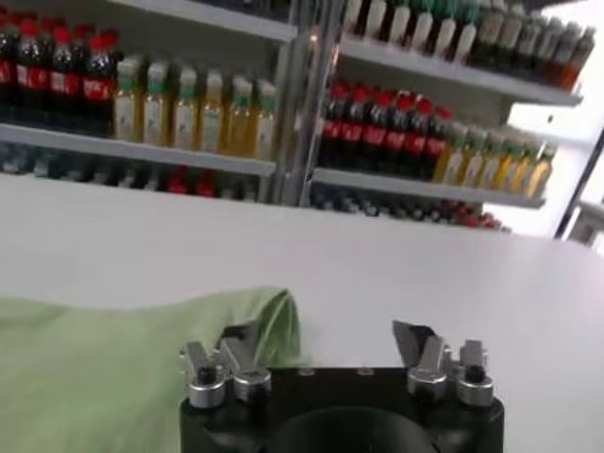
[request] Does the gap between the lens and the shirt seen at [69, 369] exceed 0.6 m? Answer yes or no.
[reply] No
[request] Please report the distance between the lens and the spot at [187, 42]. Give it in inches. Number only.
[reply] 50.8
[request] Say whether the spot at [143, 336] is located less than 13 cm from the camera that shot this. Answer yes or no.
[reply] No
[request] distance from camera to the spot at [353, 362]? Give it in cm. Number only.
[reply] 33.8
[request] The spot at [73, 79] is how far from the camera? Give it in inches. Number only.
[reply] 38.2
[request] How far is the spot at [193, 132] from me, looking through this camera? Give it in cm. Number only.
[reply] 108.1
